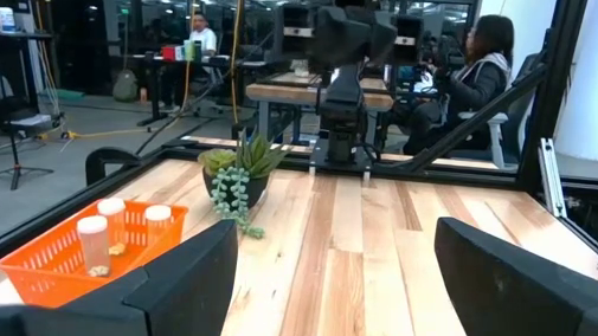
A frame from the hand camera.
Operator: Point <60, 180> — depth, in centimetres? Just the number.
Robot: 269.8
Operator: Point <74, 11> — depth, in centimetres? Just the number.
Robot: 398.2
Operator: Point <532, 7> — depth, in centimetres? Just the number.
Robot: 327.1
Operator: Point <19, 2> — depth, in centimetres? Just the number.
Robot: 326.2
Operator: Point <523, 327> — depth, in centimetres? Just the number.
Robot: 6.9
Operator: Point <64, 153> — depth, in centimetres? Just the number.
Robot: 321.3
